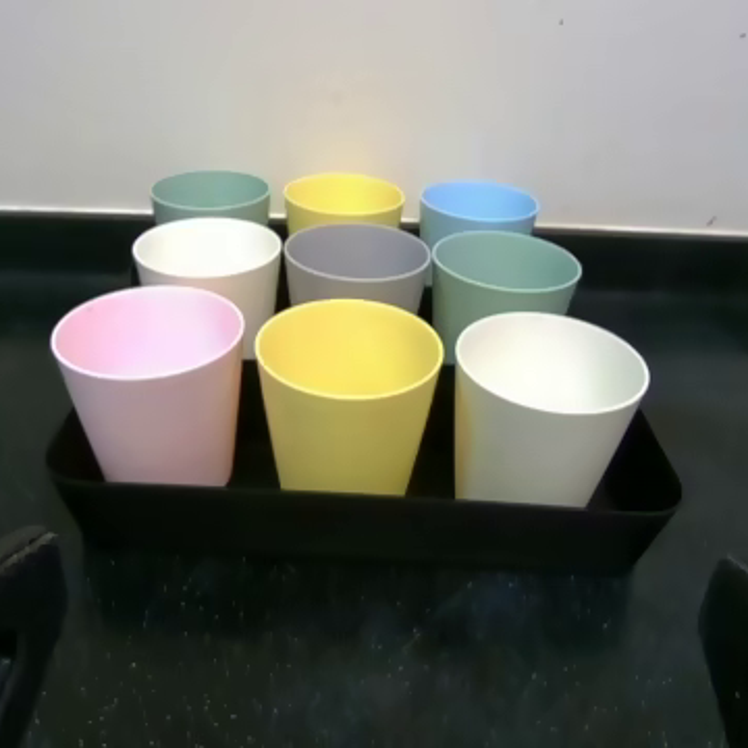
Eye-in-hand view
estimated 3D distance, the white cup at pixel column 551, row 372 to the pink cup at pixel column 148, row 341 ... 18.1 cm
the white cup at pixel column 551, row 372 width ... 6.4 cm
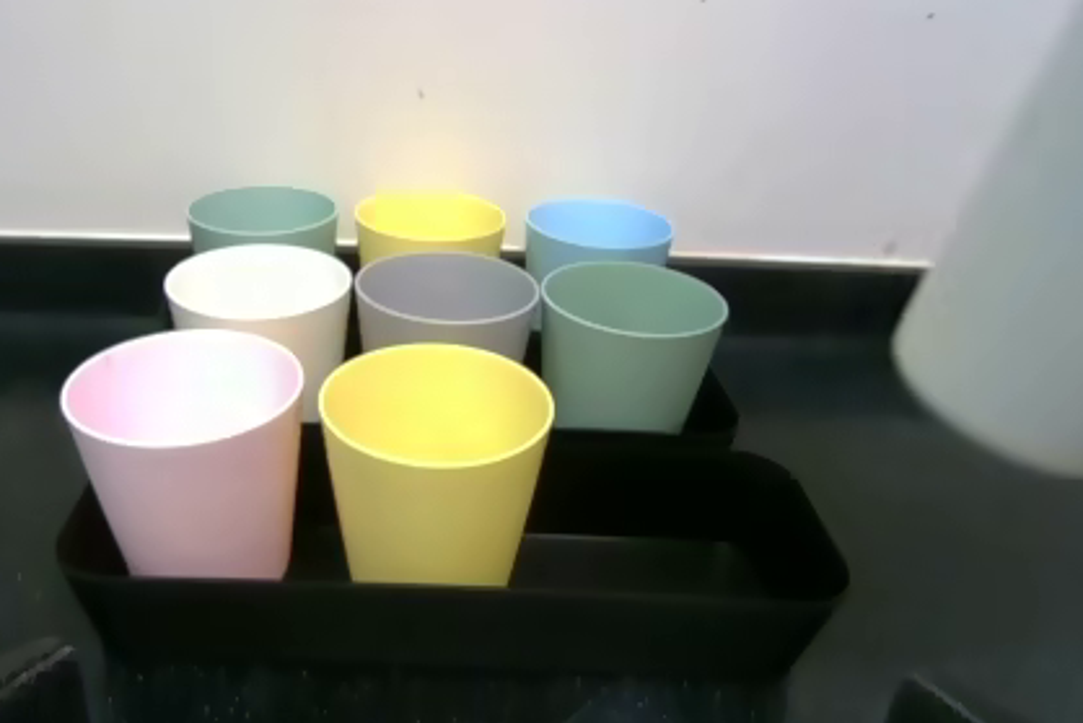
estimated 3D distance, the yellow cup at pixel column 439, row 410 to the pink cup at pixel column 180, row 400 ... 9.3 cm
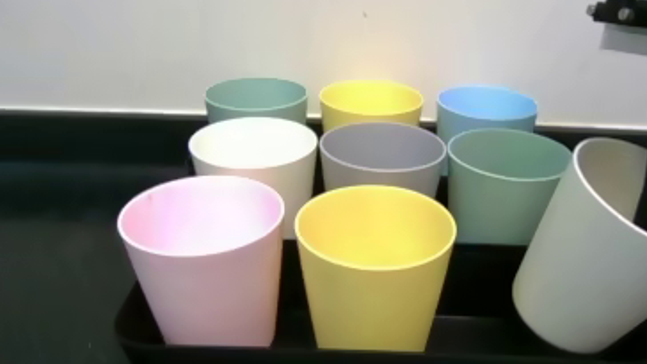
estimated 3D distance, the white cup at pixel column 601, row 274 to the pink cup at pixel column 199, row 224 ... 19.7 cm
